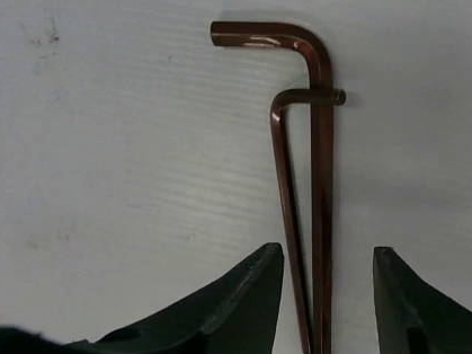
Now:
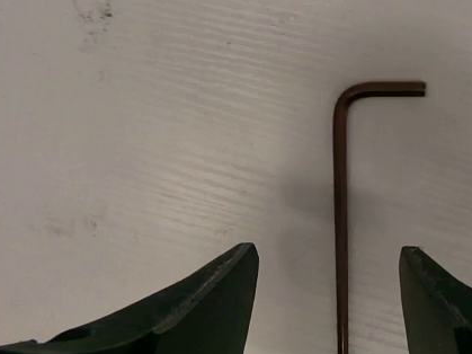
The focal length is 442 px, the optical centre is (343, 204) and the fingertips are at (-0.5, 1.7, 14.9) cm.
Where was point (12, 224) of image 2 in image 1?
out of view
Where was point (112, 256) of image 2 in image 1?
[87, 267]
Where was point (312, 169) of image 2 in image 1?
[262, 172]
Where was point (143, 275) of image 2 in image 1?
[120, 284]
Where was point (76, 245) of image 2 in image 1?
[53, 258]
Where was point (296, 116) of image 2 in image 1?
[241, 122]
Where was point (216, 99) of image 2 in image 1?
[164, 111]
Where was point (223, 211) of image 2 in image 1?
[184, 218]
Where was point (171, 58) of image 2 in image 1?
[118, 75]
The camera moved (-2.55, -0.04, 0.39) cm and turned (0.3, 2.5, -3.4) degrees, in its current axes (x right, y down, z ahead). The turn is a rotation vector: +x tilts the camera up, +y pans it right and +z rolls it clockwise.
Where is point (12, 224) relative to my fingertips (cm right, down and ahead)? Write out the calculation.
In image 1: out of view, so can't triangulate
Depth by eye ≈ 17.5 cm
Right of the camera ≈ -13.3 cm
Down from the camera ≈ 0.8 cm
Offset = (right, down, depth) − fingertips = (-13.3, 0.8, 17.5) − (-0.5, 1.7, 14.9) = (-12.8, -0.9, 2.6) cm
Between the fingers? no
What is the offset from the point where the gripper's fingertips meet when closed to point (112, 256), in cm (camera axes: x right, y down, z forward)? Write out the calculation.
In image 1: (87, 267)
Lens distortion: small
With the camera's turn undone = (87, 267) rotated by (-0.3, -2.5, 3.4) degrees = (57, 255)
Disparity in x = 57 − 112 = -55 px
Pixels from centre = 57 − 343 = -286 px
Depth = (focal length × move right − pixels from centre × move ahead) ÷ disparity = (442 × (-2.55) − (-286) × 0.39) ÷ (-55) = (-1127.1 − (-111.54)) ÷ (-55) = -1015.56 ÷ (-55) = 18.5 cm
Right of the camera = (x − centre x) × depth ÷ focal length = (112 − 343) × 18.5 ÷ 442 = -9.7 cm
Down from the camera = (y − centre y) × depth ÷ focal length = (256 − 204) × 18.5 ÷ 442 = 2.2 cm
Offset = (right, down, depth) − fingertips = (-9.7, 2.2, 18.5) − (-0.5, 1.7, 14.9) = (-9.2, 0.5, 3.6) cm
Between the fingers? no
